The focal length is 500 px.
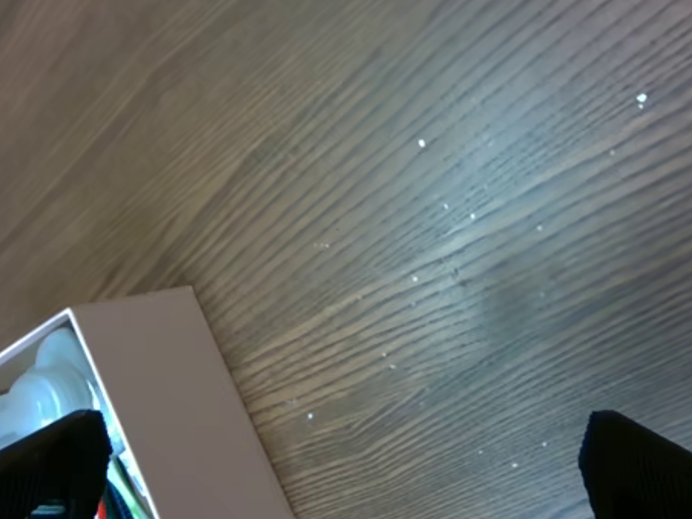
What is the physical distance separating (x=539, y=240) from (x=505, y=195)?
1.22 inches

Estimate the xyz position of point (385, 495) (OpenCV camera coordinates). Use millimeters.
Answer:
(26, 153, 323)

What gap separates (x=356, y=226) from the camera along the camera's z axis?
0.318 meters

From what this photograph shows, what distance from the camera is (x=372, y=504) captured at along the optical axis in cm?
32.7

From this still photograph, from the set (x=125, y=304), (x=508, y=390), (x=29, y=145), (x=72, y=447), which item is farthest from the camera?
(x=29, y=145)

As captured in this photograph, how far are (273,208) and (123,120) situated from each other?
153 millimetres

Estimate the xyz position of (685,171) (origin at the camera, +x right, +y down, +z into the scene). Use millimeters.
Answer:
(169, -44, 249)

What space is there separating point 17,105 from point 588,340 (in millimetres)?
487

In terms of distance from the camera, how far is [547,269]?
277 millimetres

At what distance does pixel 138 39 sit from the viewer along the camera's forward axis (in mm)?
375

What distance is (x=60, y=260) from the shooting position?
1.388 feet

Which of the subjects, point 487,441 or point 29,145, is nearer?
point 487,441

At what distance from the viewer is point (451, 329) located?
299 millimetres

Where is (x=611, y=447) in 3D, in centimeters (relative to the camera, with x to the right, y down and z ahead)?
(4.5, 3.2, 8.5)

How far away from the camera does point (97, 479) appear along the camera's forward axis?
93 mm

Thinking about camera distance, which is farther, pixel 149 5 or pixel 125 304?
pixel 149 5

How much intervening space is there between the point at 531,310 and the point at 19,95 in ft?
1.491

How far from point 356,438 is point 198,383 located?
0.111 meters

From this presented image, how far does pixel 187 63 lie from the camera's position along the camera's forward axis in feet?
1.178

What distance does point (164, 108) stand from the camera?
37.0 centimetres

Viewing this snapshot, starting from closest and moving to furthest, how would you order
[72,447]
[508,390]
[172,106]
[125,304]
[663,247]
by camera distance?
1. [72,447]
2. [663,247]
3. [508,390]
4. [125,304]
5. [172,106]

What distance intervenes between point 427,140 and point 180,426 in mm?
228

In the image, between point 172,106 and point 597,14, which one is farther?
point 172,106
